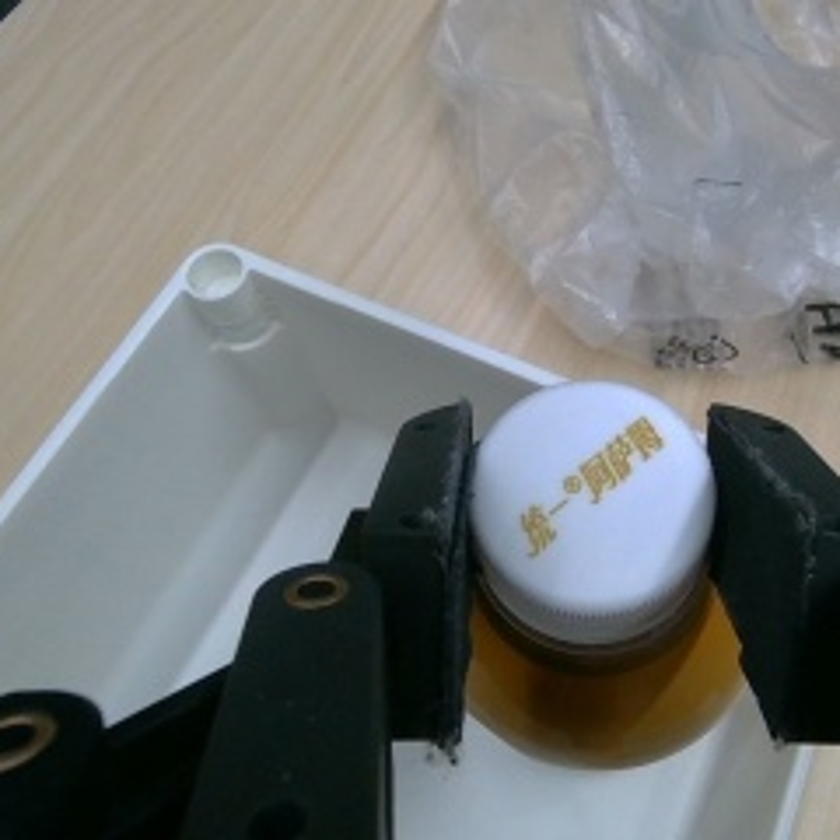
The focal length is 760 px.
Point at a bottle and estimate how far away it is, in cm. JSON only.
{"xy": [603, 673], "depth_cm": 9.6}
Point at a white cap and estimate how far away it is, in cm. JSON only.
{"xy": [593, 488], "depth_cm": 9.2}
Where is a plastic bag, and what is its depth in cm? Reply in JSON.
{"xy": [796, 180], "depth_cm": 22.5}
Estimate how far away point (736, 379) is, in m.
0.284
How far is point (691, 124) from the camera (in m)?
0.245
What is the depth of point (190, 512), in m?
0.246
